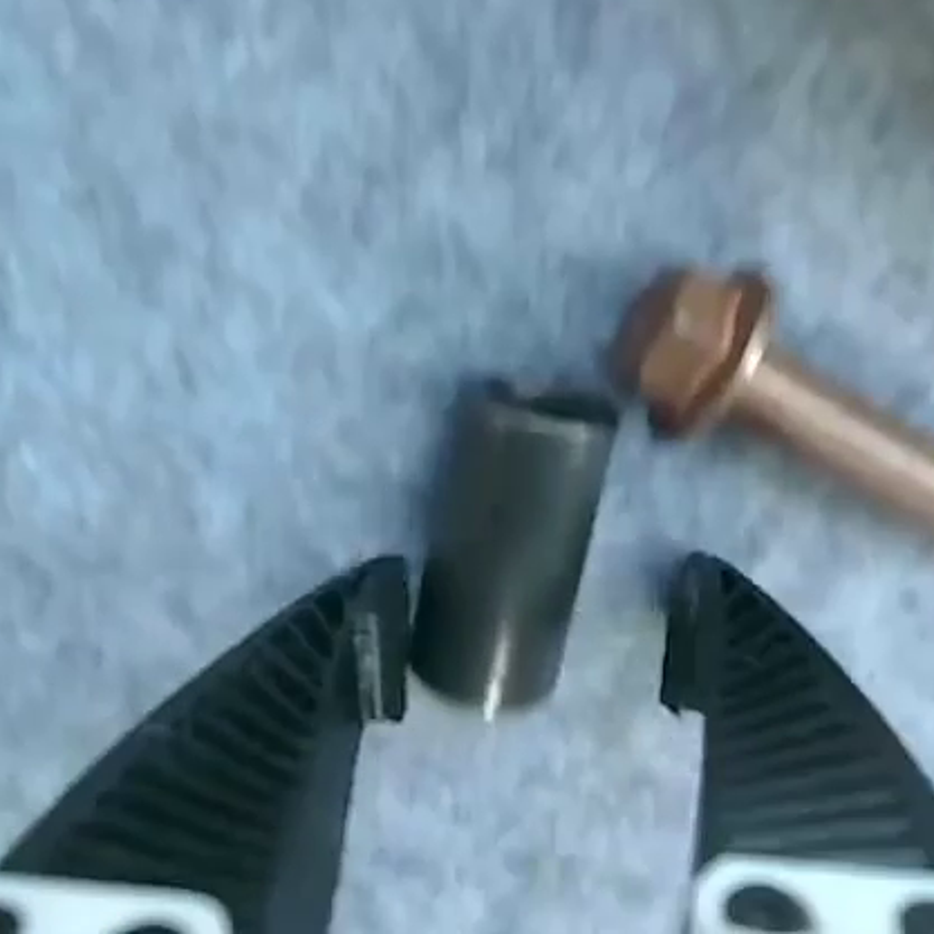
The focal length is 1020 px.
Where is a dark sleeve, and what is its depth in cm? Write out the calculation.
Location: (511, 534)
Edge pixels: (468, 706), (540, 394)
Apparent size = √((540 - 468)² + (706 - 394)²) = 320 px
Physical size ≈ 3.6 cm
Depth = focal length · physical size / apparent size = 1020 · 3.6 / 320 = 11.5 cm
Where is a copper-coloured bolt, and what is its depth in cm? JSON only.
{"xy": [888, 467], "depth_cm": 11.6}
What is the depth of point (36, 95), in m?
0.115
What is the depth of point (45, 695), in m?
0.133
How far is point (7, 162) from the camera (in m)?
0.117
